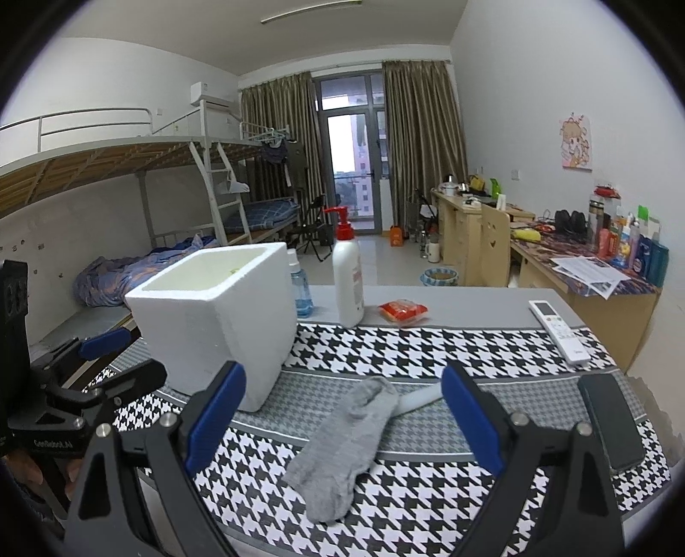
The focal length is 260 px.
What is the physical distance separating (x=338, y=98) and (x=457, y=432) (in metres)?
4.06

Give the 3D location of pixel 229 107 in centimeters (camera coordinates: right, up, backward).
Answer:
(-162.5, 263.3, -281.7)

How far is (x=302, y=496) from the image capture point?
0.561 ft

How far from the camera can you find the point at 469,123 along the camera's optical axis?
2424mm

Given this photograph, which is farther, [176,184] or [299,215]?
[299,215]

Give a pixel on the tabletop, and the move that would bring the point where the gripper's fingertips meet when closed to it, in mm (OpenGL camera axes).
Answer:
(428,343), offset (122, -38, -230)

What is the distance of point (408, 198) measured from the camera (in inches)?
129.90

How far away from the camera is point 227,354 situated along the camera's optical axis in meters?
0.23

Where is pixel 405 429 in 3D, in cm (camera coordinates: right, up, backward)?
(6.3, -13.9, -23.4)

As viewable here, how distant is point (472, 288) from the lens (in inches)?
19.61

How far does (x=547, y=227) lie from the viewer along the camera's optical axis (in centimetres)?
91.5

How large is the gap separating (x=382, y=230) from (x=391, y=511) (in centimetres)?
375.7

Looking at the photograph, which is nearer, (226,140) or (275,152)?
(226,140)

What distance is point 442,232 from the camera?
2430mm

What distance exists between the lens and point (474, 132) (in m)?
2.33

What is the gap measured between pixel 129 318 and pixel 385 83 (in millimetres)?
3745

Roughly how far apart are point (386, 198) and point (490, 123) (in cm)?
186.4

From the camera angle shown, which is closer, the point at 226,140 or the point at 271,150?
the point at 226,140
